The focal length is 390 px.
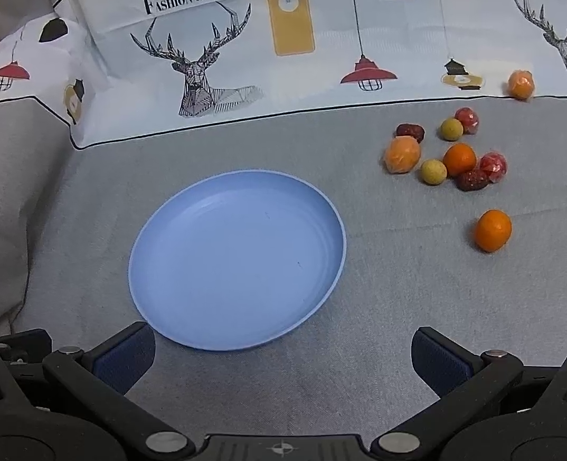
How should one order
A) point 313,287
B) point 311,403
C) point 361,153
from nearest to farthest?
point 311,403, point 313,287, point 361,153

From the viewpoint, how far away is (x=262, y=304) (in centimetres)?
32.3

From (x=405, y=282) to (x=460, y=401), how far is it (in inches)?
10.39

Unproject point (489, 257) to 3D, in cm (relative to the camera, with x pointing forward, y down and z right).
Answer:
(32.0, 2.4, 18.5)

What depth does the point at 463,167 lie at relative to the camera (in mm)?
371

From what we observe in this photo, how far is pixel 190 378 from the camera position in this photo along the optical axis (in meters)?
0.294

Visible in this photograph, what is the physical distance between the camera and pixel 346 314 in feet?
1.028

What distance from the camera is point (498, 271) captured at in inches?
12.25

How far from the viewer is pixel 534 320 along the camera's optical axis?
0.274m

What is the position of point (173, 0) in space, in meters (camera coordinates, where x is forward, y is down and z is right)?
(0.518, -0.354, -0.170)

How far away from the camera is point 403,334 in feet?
0.961

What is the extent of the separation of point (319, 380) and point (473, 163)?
264mm

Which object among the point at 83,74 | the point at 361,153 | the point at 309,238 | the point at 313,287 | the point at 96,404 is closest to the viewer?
the point at 96,404

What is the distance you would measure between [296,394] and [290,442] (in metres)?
0.236

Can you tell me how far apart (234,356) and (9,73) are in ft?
1.634

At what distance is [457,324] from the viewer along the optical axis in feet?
0.945

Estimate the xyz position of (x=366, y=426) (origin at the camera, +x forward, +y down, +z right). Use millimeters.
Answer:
(252, 139, 59)

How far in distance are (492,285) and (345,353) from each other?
0.461 feet

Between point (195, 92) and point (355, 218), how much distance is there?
0.340 meters

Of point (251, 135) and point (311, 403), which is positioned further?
point (251, 135)

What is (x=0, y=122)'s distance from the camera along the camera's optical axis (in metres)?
0.380

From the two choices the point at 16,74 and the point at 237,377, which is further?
the point at 16,74

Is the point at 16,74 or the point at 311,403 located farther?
the point at 16,74
